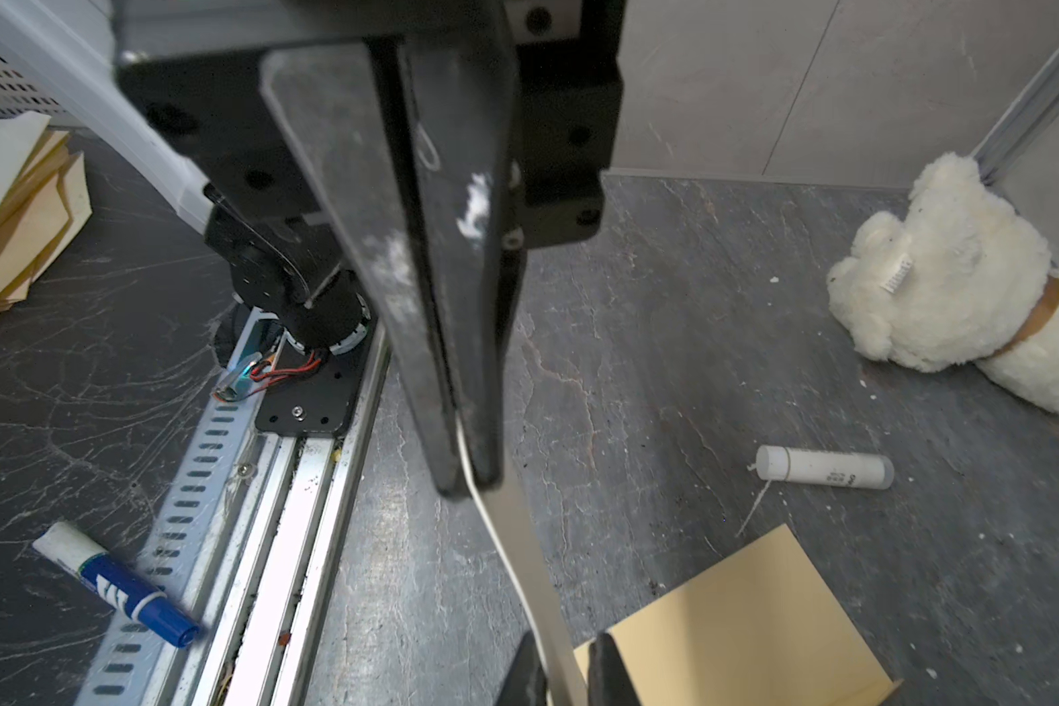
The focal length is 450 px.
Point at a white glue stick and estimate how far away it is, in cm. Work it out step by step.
Location: (783, 464)
Edge pixels: (755, 461), (894, 473)
Apparent size = sqrt((894 - 755)**2 + (473 - 461)**2) = 140 px
Physical size ~ 10.5 cm
Depth = focal length * physical size / apparent size = 450 * 10.5 / 140 = 33.8 cm
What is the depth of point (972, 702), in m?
0.295
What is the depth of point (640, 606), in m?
0.315
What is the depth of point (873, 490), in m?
0.364
